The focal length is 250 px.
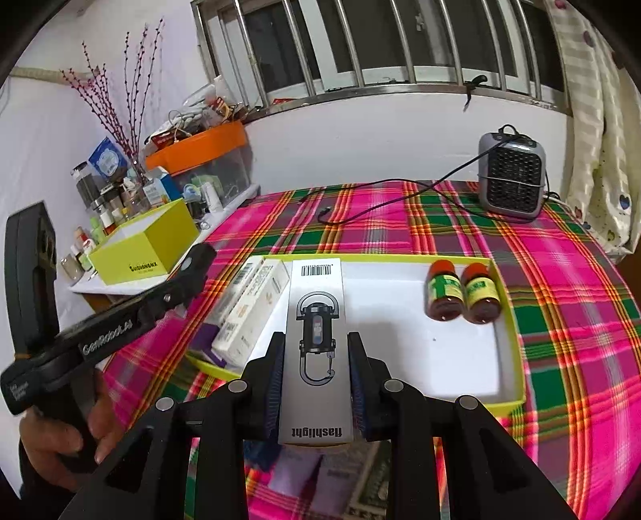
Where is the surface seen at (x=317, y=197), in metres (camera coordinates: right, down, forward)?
(-0.004, -0.166, 0.507)

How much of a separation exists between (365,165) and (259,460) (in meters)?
0.703

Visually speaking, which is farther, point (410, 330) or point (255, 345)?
point (255, 345)

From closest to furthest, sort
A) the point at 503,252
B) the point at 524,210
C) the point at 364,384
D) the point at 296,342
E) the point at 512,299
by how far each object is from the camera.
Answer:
the point at 364,384 < the point at 296,342 < the point at 512,299 < the point at 503,252 < the point at 524,210

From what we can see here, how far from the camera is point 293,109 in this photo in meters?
0.587

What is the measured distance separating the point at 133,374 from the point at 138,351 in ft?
0.130

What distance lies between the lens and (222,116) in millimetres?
502

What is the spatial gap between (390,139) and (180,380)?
0.699m

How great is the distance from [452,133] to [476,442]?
0.722m

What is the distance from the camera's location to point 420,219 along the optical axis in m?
0.352

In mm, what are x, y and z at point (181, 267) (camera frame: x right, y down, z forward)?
(-118, -7, 190)

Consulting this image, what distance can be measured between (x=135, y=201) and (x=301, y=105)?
64.3 cm

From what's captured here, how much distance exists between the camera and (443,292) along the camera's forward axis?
7.64 inches

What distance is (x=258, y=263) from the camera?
11.03 inches

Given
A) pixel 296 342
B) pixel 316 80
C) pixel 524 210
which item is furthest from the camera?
pixel 316 80

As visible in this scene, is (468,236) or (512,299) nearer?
(512,299)

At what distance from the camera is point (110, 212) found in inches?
23.93

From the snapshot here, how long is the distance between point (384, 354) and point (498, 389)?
0.105 m

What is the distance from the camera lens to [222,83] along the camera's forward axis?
500mm

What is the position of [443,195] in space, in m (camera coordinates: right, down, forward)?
(0.212, -0.138, 0.370)

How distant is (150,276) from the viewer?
41.6 centimetres

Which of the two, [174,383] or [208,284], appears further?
[208,284]

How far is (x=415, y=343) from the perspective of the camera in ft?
0.647
